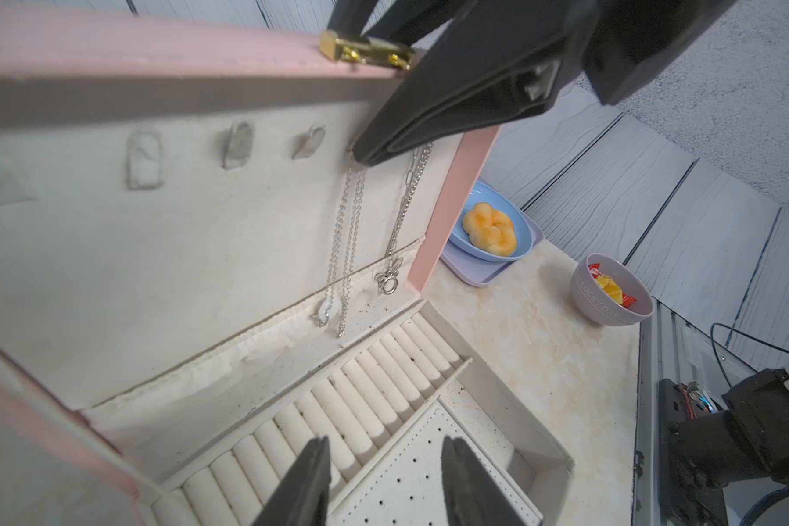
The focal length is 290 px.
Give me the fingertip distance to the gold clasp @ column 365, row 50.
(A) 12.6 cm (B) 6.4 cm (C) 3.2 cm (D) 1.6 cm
(A) 12.6 cm
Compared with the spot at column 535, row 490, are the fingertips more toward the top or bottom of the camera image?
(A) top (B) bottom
(A) top
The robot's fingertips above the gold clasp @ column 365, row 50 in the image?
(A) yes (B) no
(B) no
